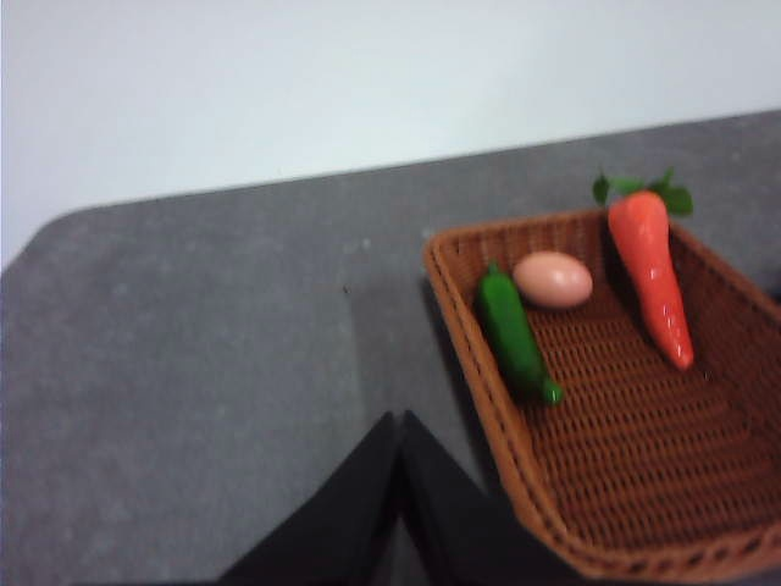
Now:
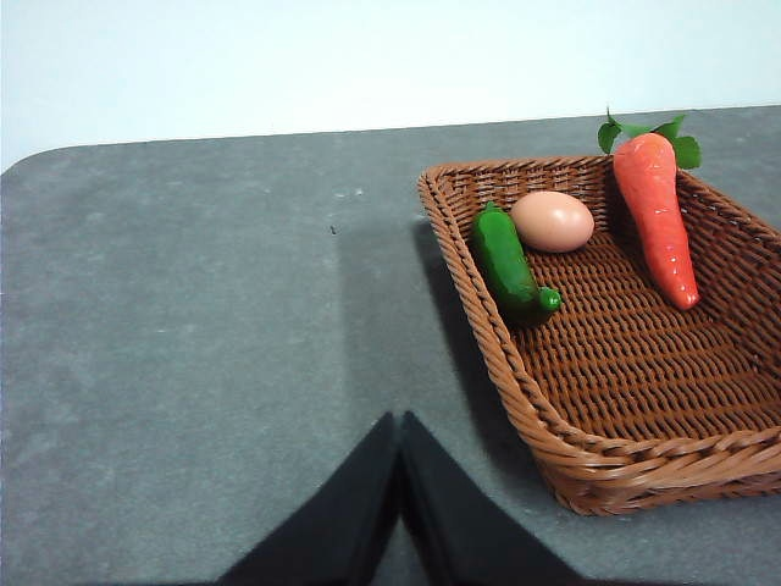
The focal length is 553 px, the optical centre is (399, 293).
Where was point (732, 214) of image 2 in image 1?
[723, 275]
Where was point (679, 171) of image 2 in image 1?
[671, 228]
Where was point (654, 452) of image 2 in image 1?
[651, 562]
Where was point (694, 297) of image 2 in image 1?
[690, 359]
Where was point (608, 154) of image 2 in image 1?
[603, 208]
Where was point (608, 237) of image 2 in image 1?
[606, 288]
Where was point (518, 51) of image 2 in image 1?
[511, 83]
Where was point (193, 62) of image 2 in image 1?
[198, 121]
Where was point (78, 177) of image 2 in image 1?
[99, 244]
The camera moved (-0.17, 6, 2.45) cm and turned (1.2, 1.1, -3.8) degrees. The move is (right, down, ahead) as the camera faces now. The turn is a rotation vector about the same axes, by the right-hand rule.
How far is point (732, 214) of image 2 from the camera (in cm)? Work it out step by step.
In image 1: (723, 275)
Lens distortion: small
Without the rotation = (723, 275) rotated by (-1.2, -1.1, 3.8) degrees = (709, 308)
Parallax in y = 308 − 214 = 94 px
Pixels from centre = 308 − 293 = 15 px
Depth = (focal length × move down − pixels from centre × move ahead) / parallax = (553 × 6 − 15 × 2.45) / 94 = (3318 − 36.75) / 94 = 3281.25 / 94 = 34.9 cm
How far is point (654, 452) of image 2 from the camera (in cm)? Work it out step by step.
In image 1: (651, 562)
Lens distortion: small
Without the rotation = (651, 562) rotated by (-1.2, -1.1, 3.8) degrees = (622, 590)
Parallax in y = 590 − 452 = 138 px
Pixels from centre = 590 − 293 = 297 px
Depth = (focal length × move down − pixels from centre × move ahead) / parallax = (553 × 6 − 297 × 2.45) / 138 = (3318 − 727.65) / 138 = 2590.35 / 138 = 18.8 cm
